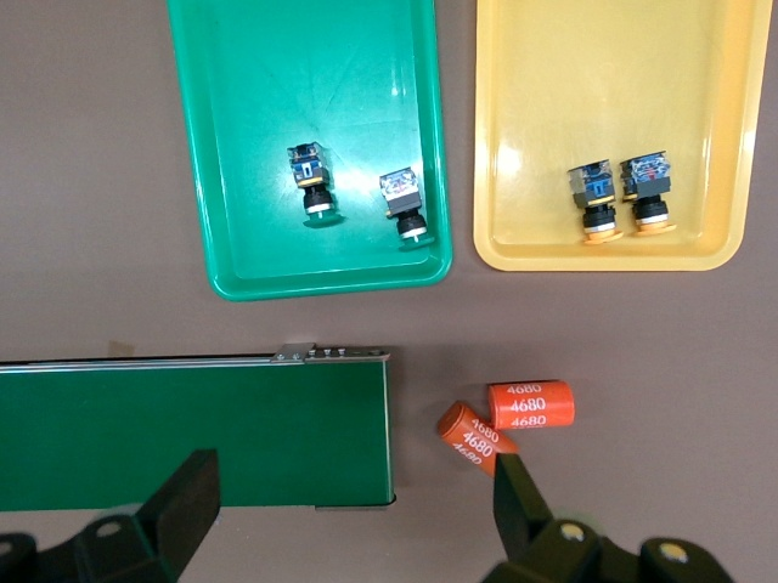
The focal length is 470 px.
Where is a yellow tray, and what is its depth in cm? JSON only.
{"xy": [587, 81], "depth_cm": 46.5}
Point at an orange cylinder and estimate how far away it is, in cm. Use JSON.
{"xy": [463, 430], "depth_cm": 48.9}
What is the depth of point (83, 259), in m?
0.51
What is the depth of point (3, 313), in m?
0.53
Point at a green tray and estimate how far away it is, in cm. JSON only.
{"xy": [336, 73], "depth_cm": 47.4}
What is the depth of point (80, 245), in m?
0.51
